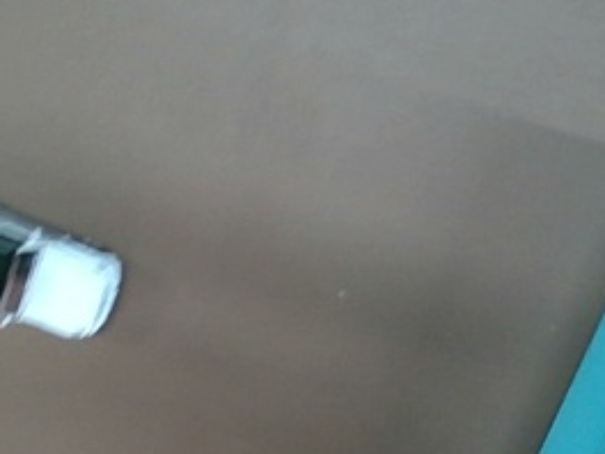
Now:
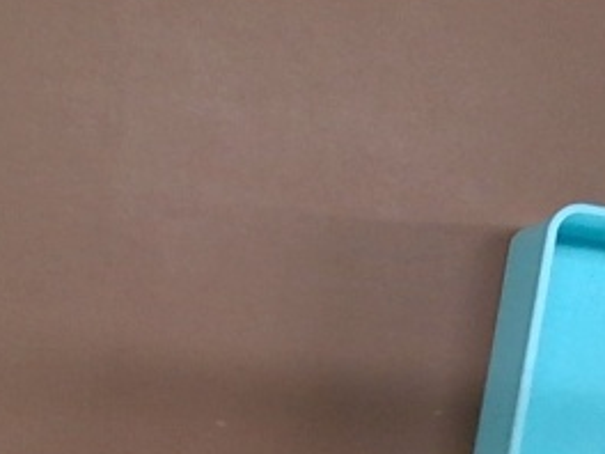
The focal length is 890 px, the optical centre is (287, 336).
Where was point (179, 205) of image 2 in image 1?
[350, 69]
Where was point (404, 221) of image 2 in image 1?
[570, 133]
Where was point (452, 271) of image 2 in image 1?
[603, 193]
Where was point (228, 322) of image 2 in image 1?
[371, 198]
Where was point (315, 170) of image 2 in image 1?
[494, 62]
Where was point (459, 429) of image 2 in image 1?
[568, 348]
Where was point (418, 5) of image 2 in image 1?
out of view
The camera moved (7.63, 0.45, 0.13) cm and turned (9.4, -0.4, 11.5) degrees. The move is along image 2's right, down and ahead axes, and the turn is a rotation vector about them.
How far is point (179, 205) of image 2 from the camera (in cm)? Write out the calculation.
Same point in image 1: (350, 69)
Lens distortion: small
Corrected for the turn = (350, 69) rotated by (-9.4, 0.4, -11.5) degrees = (316, 214)
Disparity in x = 316 - 179 = 137 px
Pixels from centre = 316 - 287 = 29 px
Depth = (focal length · move right - pixels from centre · move ahead) / disparity = (890 · 7.63 - 29 · 0.13) / 137 = (6790.7 - 3.77) / 137 = 6786.93 / 137 = 49.5 cm
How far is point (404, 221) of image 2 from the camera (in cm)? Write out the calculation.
Same point in image 1: (570, 133)
Lens distortion: small
Corrected for the turn = (570, 133) rotated by (-9.4, 0.4, -11.5) degrees = (538, 230)
Disparity in x = 538 - 404 = 134 px
Pixels from centre = 538 - 287 = 251 px
Depth = (focal length · move right - pixels from centre · move ahead) / disparity = (890 · 7.63 - 251 · 0.13) / 134 = (6790.7 - 32.63) / 134 = 6758.07 / 134 = 50.4 cm
